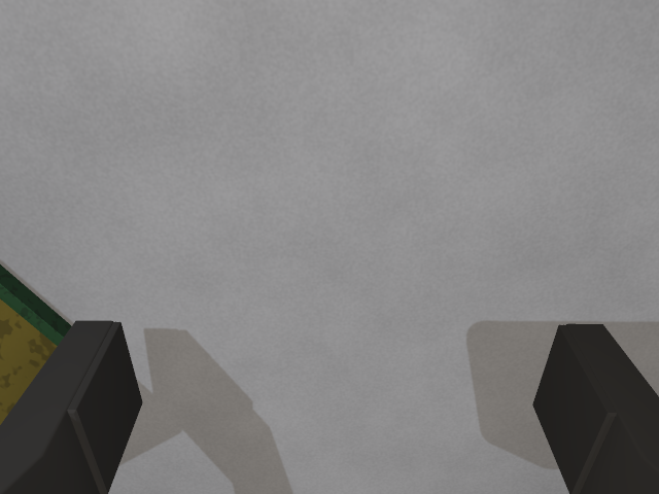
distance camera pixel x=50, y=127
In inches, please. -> 3.6 inches
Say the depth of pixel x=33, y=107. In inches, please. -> 3.6 inches
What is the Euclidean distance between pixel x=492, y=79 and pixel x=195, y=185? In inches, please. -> 2.3 inches
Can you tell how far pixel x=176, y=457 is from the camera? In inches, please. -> 5.3 inches
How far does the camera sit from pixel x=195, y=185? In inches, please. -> 3.9 inches
